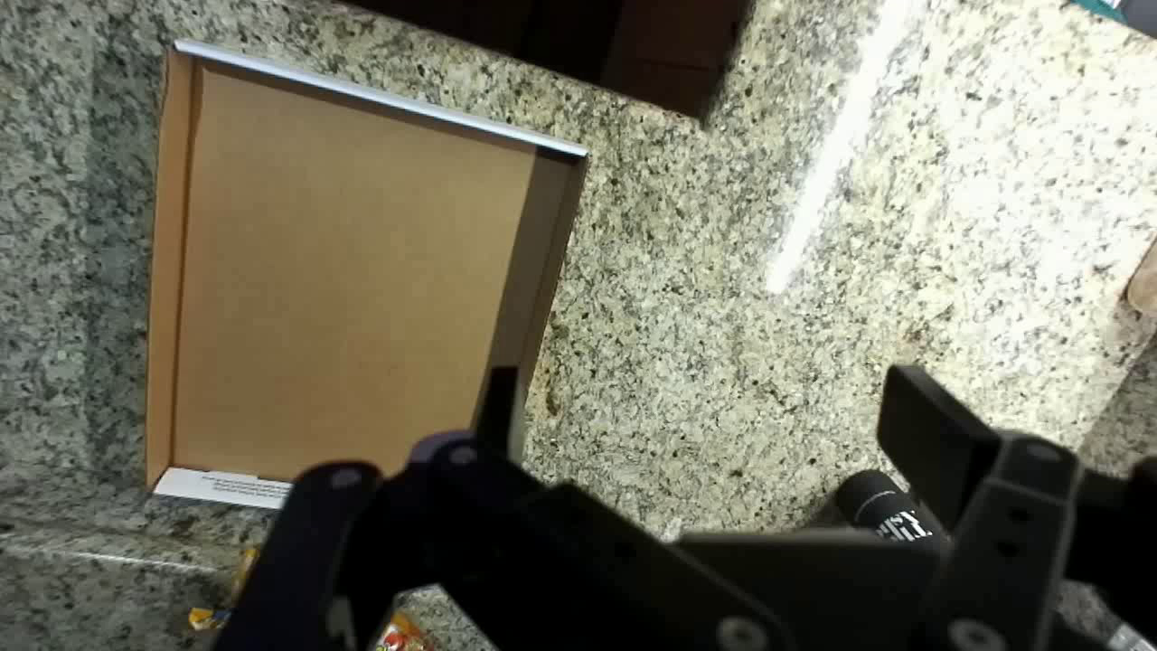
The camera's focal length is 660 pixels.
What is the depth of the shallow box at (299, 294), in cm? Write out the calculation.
True size ≈ 33.1 cm
Opposite edges: (153, 261), (538, 350)
Apparent size = √((538 - 153)² + (350 - 261)²) = 395 px
Depth = focal length · true size / apparent size = 660 · 33.1 / 395 = 55.3 cm
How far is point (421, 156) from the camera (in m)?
0.57
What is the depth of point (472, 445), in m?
0.12
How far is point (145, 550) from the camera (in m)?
0.58
